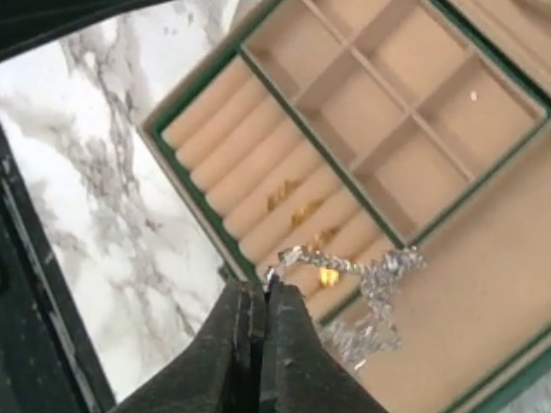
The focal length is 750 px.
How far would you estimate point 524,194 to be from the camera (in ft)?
1.065

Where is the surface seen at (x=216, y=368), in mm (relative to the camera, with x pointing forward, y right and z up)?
(96, -7, -21)

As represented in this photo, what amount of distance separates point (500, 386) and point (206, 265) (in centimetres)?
20.3

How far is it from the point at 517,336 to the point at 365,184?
100mm

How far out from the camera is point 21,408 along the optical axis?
1.614 ft

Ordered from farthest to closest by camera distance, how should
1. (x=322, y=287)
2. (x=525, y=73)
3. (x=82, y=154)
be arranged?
(x=82, y=154), (x=322, y=287), (x=525, y=73)

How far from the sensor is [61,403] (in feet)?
1.566

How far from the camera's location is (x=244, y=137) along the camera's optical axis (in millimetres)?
388

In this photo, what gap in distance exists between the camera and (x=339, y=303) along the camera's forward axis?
344 mm

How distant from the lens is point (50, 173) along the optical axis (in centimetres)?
52.7

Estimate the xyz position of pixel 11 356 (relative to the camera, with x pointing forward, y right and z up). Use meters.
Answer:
(0.507, -0.176, -0.101)

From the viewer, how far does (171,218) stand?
469 mm

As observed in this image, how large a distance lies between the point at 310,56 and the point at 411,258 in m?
0.124

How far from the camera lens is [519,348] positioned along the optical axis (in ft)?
0.991

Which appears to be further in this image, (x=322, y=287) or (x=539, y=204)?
(x=322, y=287)

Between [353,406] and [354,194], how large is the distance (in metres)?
0.271

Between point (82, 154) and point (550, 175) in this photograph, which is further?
point (82, 154)

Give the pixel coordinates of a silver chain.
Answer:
(389, 268)
